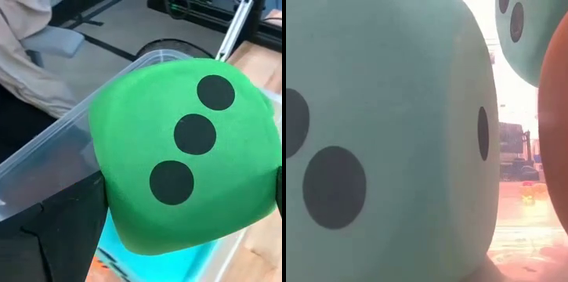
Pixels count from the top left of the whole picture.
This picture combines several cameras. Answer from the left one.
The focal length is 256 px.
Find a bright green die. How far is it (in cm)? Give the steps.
Pixel: (186, 164)
Endpoints: (167, 63), (212, 241)
Span in the image = sqrt((212 - 167)^2 + (241 - 63)^2) = 184 px
True span: about 7.6 cm
Distance = focal length * true span / span in the image = 256 * 7.6 / 184 = 10.6 cm
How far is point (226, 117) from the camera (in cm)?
10.6
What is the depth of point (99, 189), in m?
0.093
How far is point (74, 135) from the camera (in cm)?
25.0
